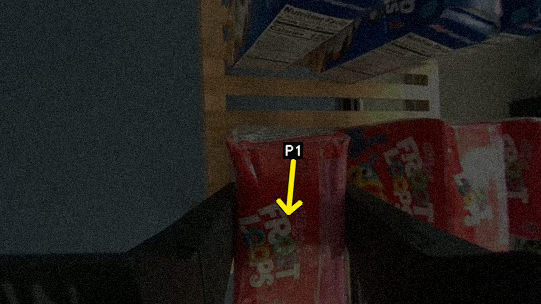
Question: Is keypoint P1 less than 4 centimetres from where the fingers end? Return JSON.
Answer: {"value": true}

